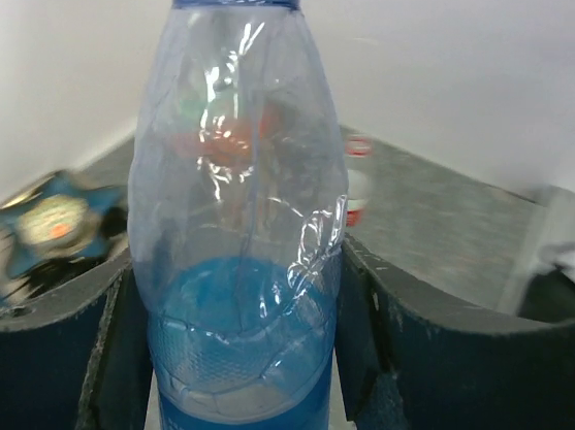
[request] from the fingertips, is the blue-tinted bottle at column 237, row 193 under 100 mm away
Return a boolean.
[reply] true
